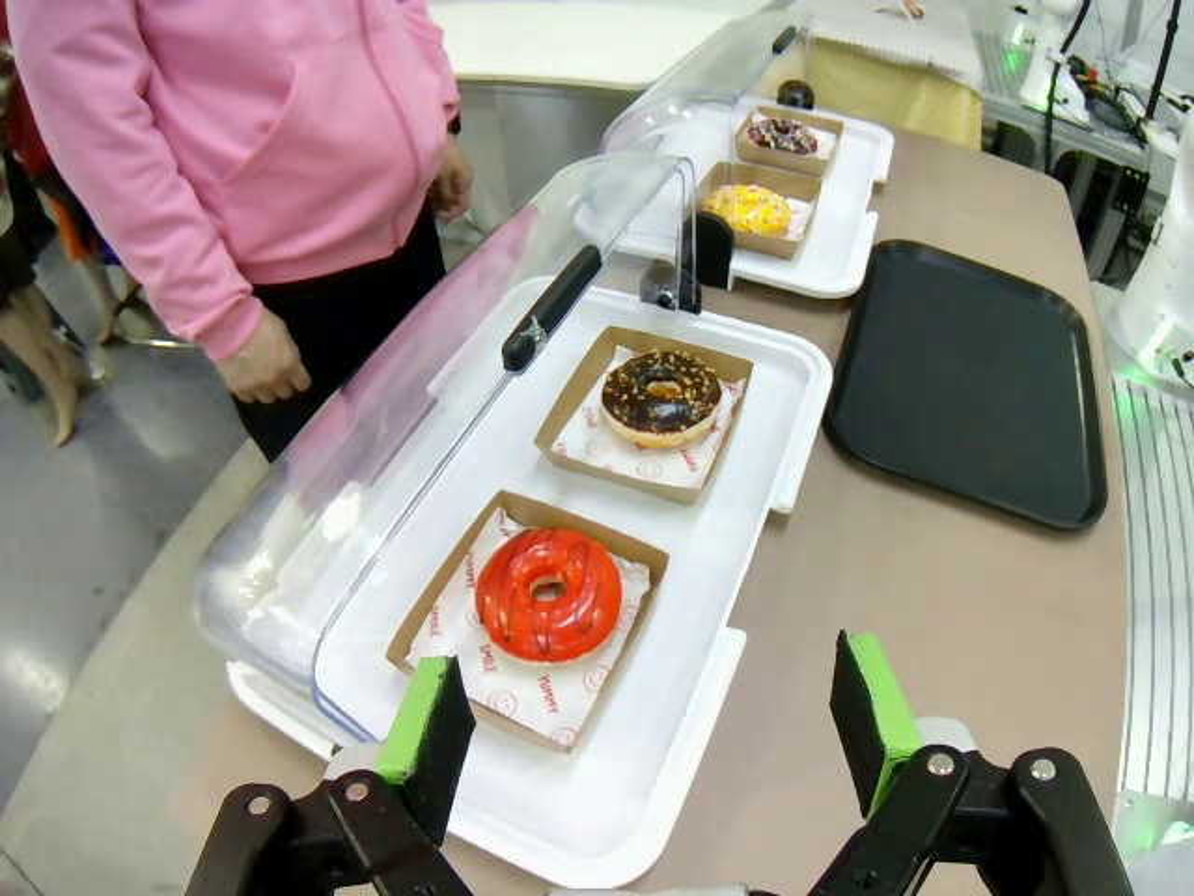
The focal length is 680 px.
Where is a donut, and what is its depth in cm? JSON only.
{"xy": [541, 626], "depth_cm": 39.9}
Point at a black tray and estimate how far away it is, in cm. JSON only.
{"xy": [963, 383], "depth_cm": 56.2}
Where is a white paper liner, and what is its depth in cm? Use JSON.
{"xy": [549, 699], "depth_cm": 40.3}
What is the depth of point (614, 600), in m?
0.416
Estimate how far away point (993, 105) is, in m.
1.488
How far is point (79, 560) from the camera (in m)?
1.586
